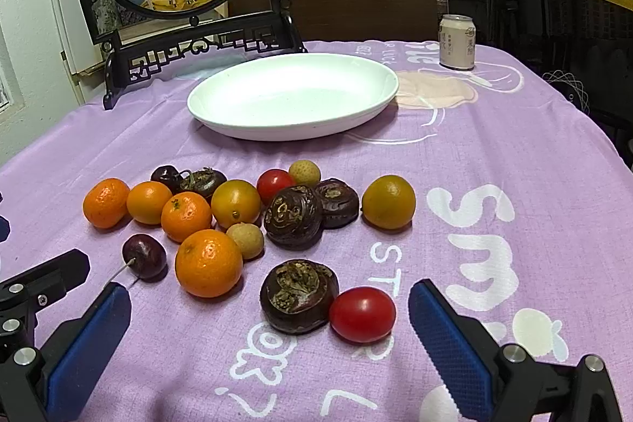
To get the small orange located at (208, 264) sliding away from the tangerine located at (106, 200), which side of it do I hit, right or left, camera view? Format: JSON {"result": "left"}
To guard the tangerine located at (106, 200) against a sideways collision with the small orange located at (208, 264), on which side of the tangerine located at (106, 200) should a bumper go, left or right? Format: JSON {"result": "right"}
